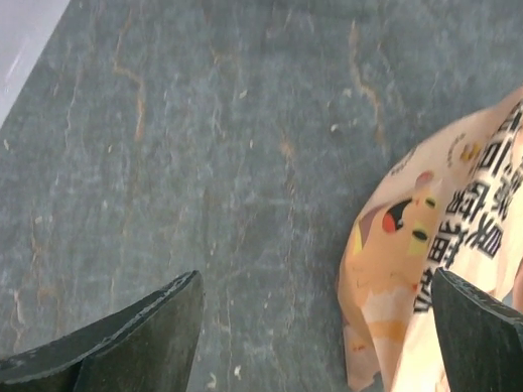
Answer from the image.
Operator: Should the TCP slide left or right to align with the bag at (453, 216)?
Robot: right
Operator: How far forward along the approach axis does the bag at (453, 216) sit relative to the gripper's fingertips? I need it in centimetres. Digits only.
Robot: 9.3
